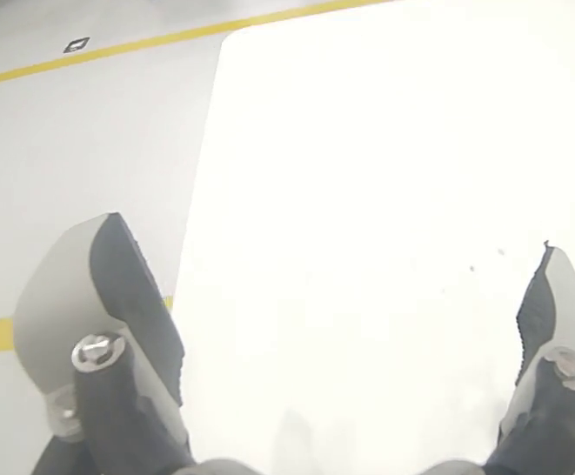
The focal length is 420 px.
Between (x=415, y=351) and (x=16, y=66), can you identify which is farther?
(x=16, y=66)

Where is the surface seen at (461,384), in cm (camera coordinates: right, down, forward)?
(9.5, 8.2, 21.9)

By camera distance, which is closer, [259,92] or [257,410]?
[257,410]

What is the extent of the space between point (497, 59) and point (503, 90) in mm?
45

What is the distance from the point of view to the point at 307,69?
0.418 m

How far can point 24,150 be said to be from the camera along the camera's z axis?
68.59 inches

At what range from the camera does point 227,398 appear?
0.253 metres

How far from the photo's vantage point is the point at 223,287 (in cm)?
29.7

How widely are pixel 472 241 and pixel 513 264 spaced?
30 millimetres

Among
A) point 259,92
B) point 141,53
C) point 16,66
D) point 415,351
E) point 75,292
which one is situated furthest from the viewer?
point 16,66

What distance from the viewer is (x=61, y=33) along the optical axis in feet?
7.804

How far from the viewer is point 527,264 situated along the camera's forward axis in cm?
24.6

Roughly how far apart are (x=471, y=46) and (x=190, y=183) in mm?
1109

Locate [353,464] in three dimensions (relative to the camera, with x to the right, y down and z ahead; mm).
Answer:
(34, 118, 213)

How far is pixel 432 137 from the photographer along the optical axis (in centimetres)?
32.6

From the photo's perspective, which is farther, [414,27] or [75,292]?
[414,27]

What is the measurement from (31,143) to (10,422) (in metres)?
1.137

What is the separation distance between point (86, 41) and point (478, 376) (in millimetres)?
2569

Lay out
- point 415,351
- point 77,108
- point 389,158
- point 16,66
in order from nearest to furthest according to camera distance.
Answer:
1. point 415,351
2. point 389,158
3. point 77,108
4. point 16,66

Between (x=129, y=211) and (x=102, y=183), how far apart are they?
207 millimetres

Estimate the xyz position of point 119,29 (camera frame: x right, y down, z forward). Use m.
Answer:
(-0.873, -1.083, 2.232)

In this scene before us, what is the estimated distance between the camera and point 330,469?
0.215 metres

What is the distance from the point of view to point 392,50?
404 millimetres
